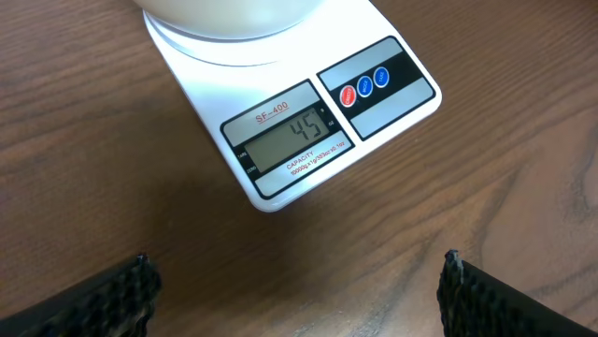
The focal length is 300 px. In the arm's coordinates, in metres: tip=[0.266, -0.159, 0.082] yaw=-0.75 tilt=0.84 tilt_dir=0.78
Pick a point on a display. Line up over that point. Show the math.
Display: pixel (300, 131)
Spot straight below the gripper: (291, 283)
Error right in the picture ≈ 0.003 m
Error up in the picture ≈ 0.089 m
Picture right, in the arm's axes = (cos(yaw), sin(yaw)) = (cos(-0.75), sin(-0.75)) = (0.732, -0.682)
Picture up, in the arm's axes = (-sin(yaw), cos(yaw)) = (0.682, 0.732)
Move = error right × picture right + error up × picture up = 0.003 × (0.732, -0.682) + 0.089 × (0.682, 0.732) = (0.063, 0.063) m
Goal = tip + move = (0.266, -0.159) + (0.063, 0.063) = (0.329, -0.096) m
Distance to move = √(0.063² + 0.063²) = 0.089 m
Lined up already (within 0.02 m)? 0.089 ≥ 0.02, so no
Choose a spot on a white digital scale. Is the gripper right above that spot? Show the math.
White digital scale: pixel (306, 94)
Spot straight below the gripper: (291, 283)
Error right in the picture ≈ 0.006 m
Error up in the picture ≈ 0.115 m
Picture right, in the arm's axes = (cos(yaw), sin(yaw)) = (cos(-0.75), sin(-0.75)) = (0.732, -0.682)
Picture up, in the arm's axes = (-sin(yaw), cos(yaw)) = (0.682, 0.732)
Move = error right × picture right + error up × picture up = 0.006 × (0.732, -0.682) + 0.115 × (0.682, 0.732) = (0.083, 0.080) m
Goal = tip + move = (0.266, -0.159) + (0.083, 0.080) = (0.349, -0.079) m
Distance to move = √(0.083² + 0.080²) = 0.115 m
Lined up (within 0.02 m)? 0.115 ≥ 0.02, so no
